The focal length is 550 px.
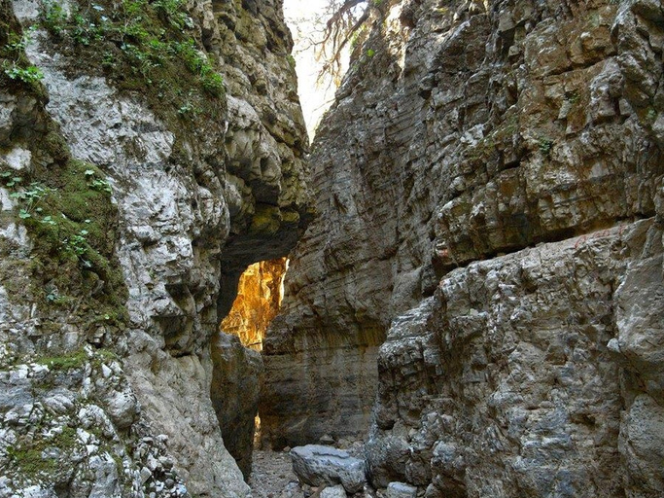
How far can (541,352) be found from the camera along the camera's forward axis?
22.5 feet

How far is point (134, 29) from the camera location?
26.1 ft

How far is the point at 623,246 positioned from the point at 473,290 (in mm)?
2330

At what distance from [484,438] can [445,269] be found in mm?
3075

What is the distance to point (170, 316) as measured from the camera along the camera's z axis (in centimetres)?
701

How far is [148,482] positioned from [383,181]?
13.3 m

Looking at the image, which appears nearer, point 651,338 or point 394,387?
point 651,338

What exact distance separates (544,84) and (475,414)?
4854 mm

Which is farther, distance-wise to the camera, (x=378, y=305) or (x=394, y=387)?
(x=378, y=305)

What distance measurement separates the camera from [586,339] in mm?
6437

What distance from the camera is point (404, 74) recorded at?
16433 mm

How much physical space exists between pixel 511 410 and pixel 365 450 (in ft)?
15.2

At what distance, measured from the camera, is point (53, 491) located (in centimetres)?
392

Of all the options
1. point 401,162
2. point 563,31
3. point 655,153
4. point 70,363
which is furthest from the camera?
point 401,162

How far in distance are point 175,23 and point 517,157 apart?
19.3 feet

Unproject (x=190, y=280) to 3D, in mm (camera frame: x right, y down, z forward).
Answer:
(-2055, 457, 7843)

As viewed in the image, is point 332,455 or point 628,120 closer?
point 628,120

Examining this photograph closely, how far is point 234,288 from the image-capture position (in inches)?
584

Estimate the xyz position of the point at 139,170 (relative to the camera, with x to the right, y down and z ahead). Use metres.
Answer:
(-2.60, -1.06, 7.31)

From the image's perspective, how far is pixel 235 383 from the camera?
41.8ft

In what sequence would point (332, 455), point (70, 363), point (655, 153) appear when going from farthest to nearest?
point (332, 455), point (655, 153), point (70, 363)

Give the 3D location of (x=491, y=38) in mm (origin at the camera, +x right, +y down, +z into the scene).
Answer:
(2973, -3929, 10255)

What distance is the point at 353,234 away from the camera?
702 inches
